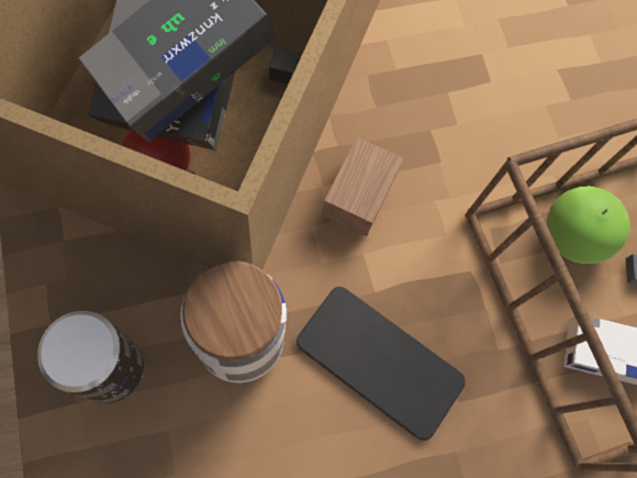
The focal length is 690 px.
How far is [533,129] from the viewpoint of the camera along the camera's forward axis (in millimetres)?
787

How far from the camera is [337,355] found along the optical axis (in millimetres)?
688

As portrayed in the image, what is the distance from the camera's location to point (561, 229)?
69.5 centimetres

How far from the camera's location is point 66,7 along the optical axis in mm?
698

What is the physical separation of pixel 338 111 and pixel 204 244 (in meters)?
0.24

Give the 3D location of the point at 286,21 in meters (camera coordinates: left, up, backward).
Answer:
(0.038, 0.258, -0.808)

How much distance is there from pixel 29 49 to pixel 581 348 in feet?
2.01

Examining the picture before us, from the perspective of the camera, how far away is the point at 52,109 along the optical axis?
753mm

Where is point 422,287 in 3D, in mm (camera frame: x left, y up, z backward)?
(-108, -50, -723)

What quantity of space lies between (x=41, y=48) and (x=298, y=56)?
0.27 m

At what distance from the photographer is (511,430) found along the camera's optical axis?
686mm

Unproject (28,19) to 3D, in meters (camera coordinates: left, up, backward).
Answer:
(0.276, 0.209, -0.641)

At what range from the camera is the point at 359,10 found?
675mm

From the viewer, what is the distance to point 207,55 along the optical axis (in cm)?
55.0

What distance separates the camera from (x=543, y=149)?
2.021 ft

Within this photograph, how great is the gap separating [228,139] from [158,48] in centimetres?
20.6
